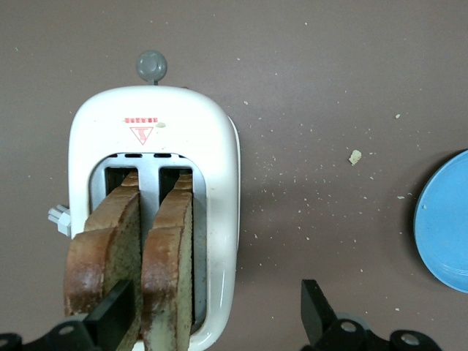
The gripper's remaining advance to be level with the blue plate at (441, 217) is 21.1 cm.
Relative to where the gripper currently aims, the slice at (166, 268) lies 2.5 cm to the left and 1.8 cm up.
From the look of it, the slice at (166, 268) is 14.4 cm from the camera.
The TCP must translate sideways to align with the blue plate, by 28.3 cm to the right.
